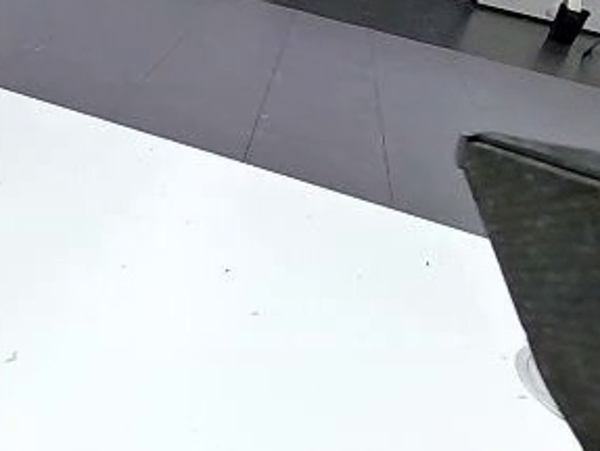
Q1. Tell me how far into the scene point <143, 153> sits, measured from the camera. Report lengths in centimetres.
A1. 46.5 centimetres

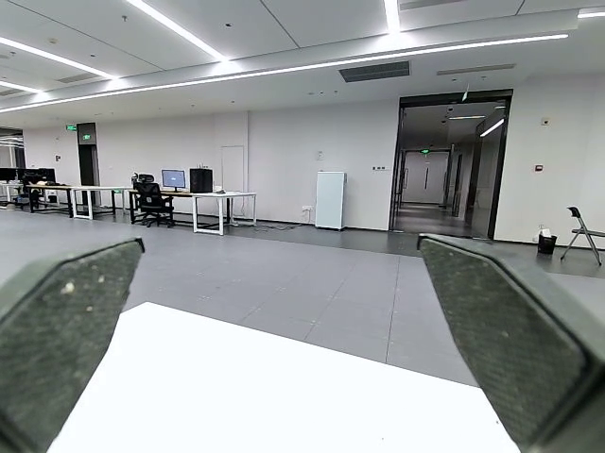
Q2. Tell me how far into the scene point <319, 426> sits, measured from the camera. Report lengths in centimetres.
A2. 31.4 centimetres

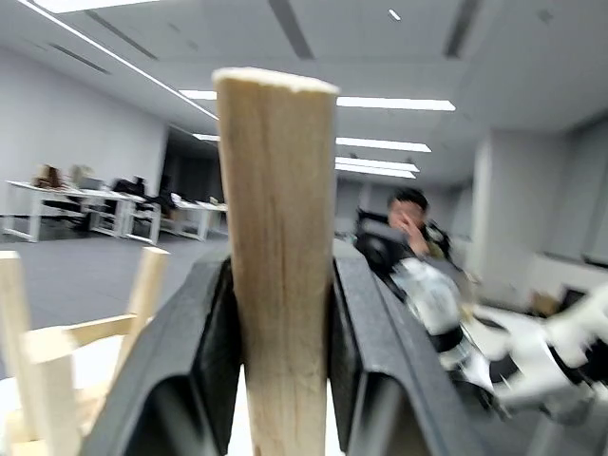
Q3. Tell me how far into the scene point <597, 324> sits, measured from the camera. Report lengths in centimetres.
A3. 30.3 centimetres

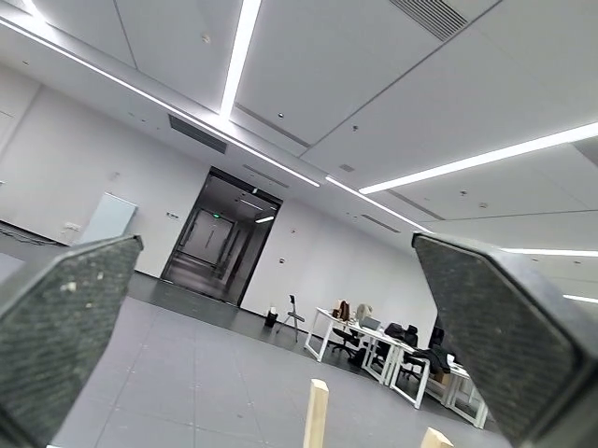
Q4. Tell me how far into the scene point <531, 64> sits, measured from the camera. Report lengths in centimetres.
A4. 173.6 centimetres

